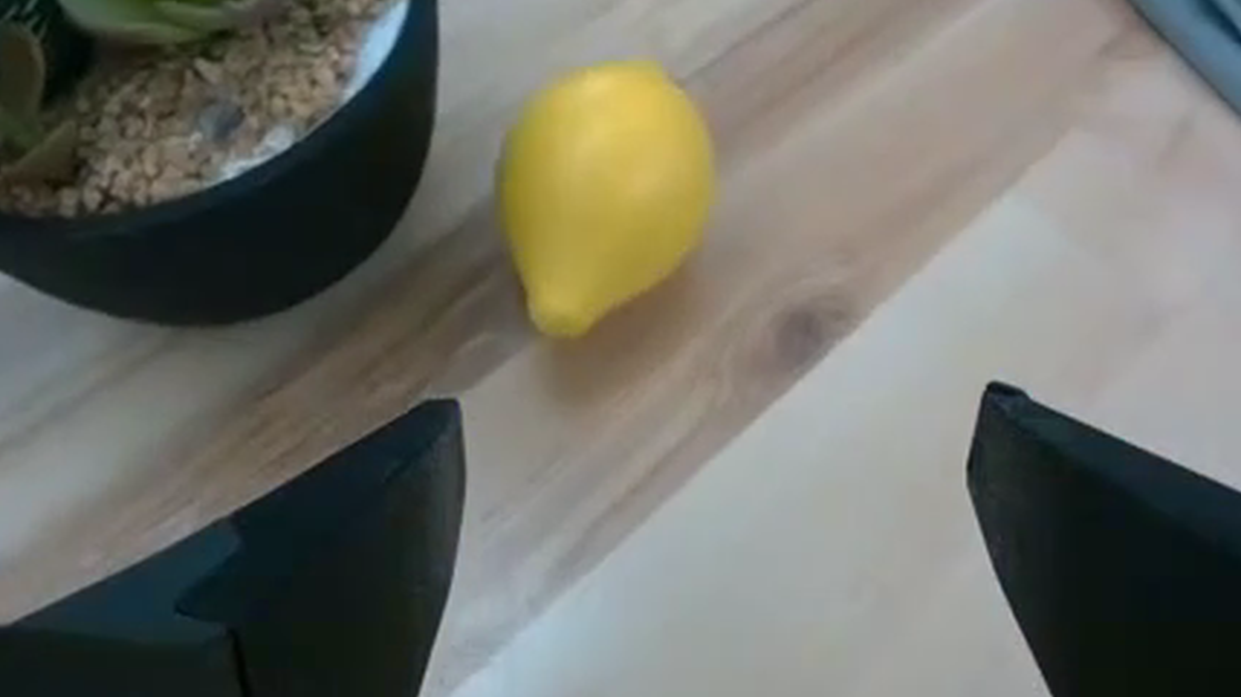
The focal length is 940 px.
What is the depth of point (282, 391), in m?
0.19
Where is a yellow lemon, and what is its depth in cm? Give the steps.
Location: (606, 151)
Endpoints: (572, 72), (641, 293)
Size in pixels = √((641 - 572)² + (293 - 72)²) = 232 px
True size ≈ 4.5 cm
Depth = focal length · true size / size in pixels = 940 · 4.5 / 232 = 18.2 cm
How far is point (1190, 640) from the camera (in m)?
0.07
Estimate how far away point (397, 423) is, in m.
0.10
